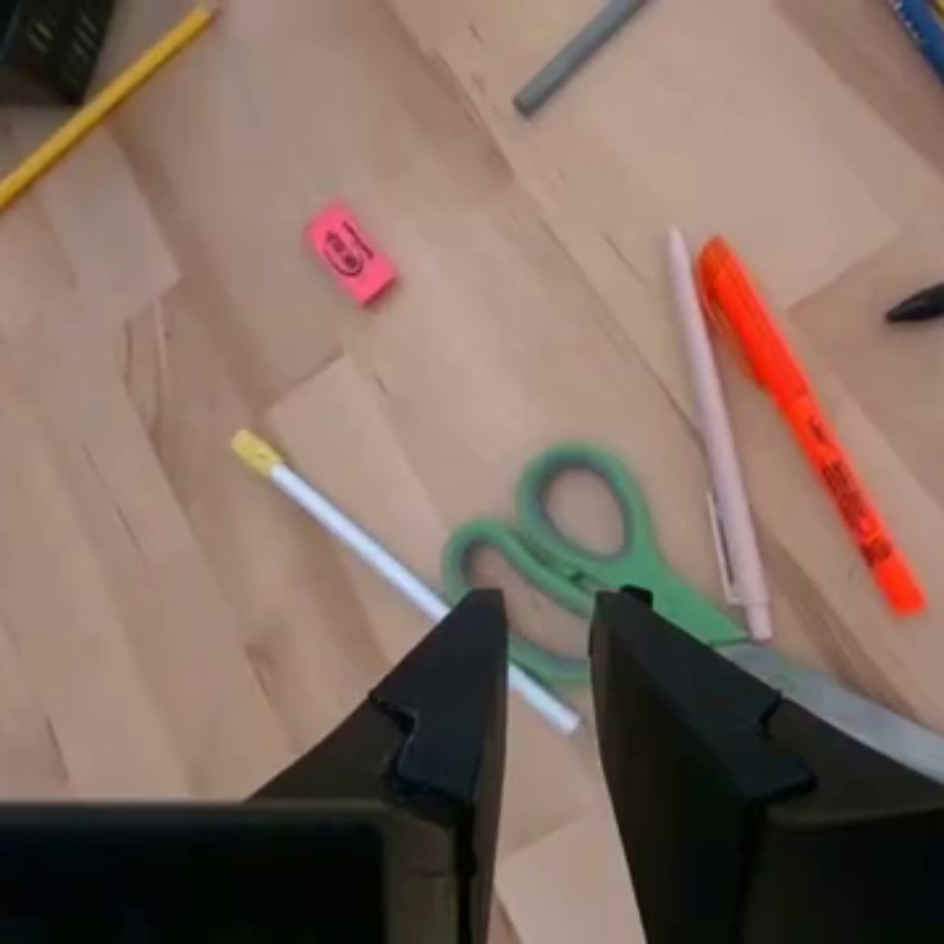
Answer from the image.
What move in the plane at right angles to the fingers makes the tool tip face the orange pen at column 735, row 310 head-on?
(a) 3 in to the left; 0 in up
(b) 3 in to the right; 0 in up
(b) 3 in to the right; 0 in up
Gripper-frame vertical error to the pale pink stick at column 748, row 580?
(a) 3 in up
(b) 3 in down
(b) 3 in down
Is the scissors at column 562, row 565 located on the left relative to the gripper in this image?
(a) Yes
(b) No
(b) No
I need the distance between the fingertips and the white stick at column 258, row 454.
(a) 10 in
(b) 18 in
(a) 10 in
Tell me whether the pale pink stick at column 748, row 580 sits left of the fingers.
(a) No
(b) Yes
(a) No
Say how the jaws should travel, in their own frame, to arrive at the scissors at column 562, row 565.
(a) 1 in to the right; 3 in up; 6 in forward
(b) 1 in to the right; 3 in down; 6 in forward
(b) 1 in to the right; 3 in down; 6 in forward
